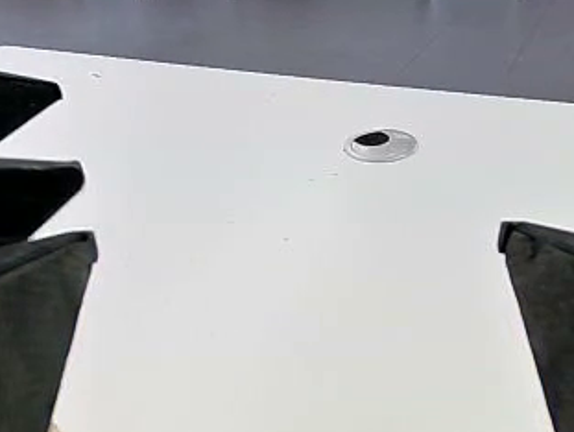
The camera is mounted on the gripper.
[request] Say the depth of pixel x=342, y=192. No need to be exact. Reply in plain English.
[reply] The distance between the lens and pixel x=342, y=192 is 36 centimetres.
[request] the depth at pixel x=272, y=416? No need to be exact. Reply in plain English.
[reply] The photo places pixel x=272, y=416 at a depth of 24 centimetres.
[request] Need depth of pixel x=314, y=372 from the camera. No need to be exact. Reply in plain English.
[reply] The depth of pixel x=314, y=372 is 25 centimetres.
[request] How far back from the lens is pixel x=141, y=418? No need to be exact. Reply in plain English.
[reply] Pixel x=141, y=418 sits 24 centimetres from the camera.
